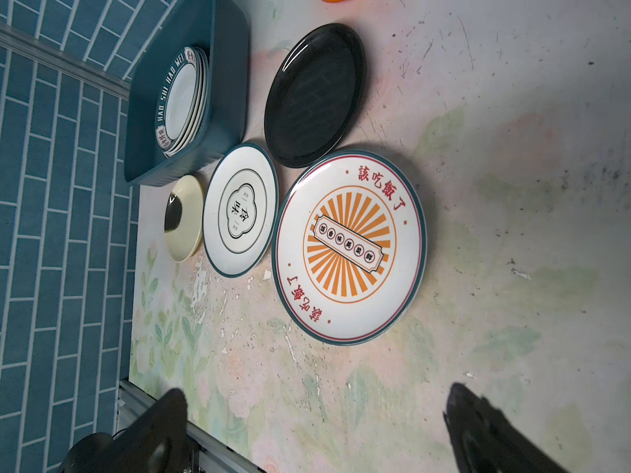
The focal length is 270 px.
### How far into the scene is the sunburst plate at <349, 245>, counting from the camera?
Options: 246.6 cm | 27.3 cm | 56.9 cm | 118.5 cm
27.3 cm

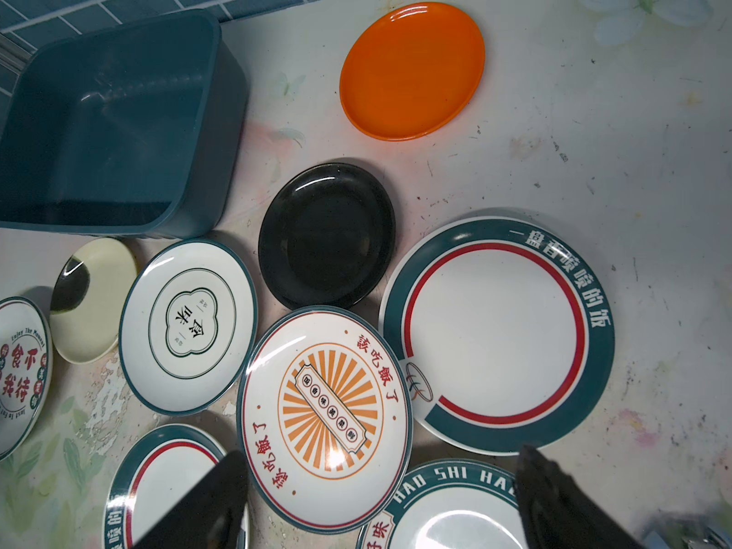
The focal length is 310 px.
### How far into the scene is the spot at <129, 275>, counting from the camera?
Options: 23.3 cm | 40.9 cm
40.9 cm

